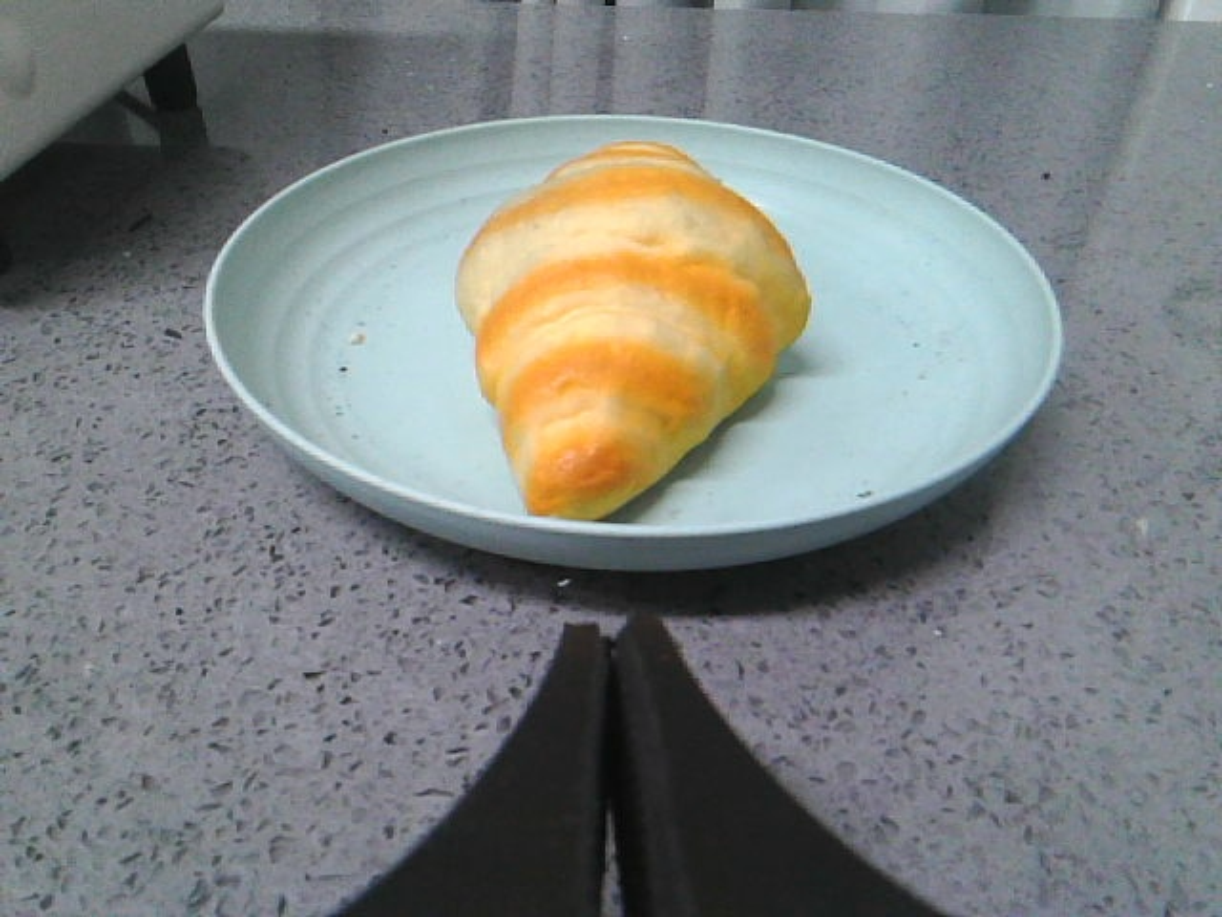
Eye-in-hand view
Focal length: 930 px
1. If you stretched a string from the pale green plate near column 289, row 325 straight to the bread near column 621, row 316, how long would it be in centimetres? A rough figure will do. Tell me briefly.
Estimated: 10 cm.
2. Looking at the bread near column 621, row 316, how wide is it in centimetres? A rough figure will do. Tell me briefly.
It measures about 8 cm.
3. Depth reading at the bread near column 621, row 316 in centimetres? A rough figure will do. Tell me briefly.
It's 19 cm away.
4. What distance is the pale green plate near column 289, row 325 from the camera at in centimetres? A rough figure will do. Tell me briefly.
24 cm from the camera.
